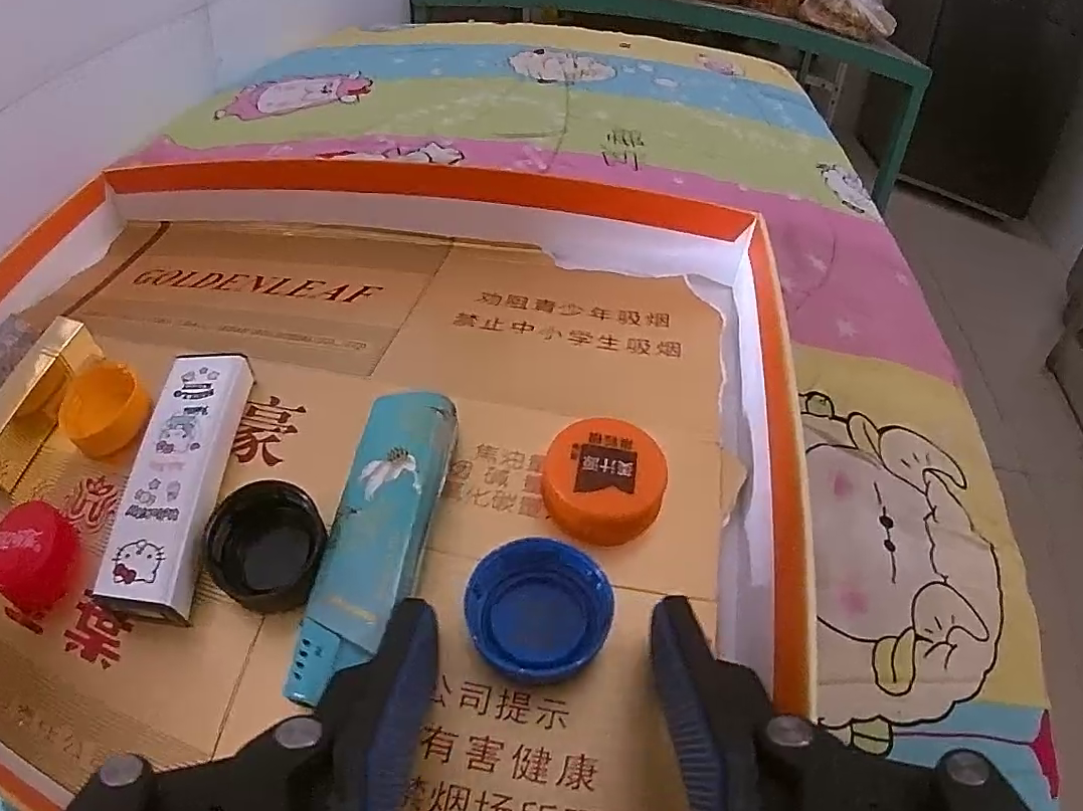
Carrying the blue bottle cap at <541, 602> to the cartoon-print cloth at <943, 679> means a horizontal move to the right in the frame.
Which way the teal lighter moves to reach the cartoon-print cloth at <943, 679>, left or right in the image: right.
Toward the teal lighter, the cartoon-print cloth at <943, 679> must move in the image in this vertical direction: up.
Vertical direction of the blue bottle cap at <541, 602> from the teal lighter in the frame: down
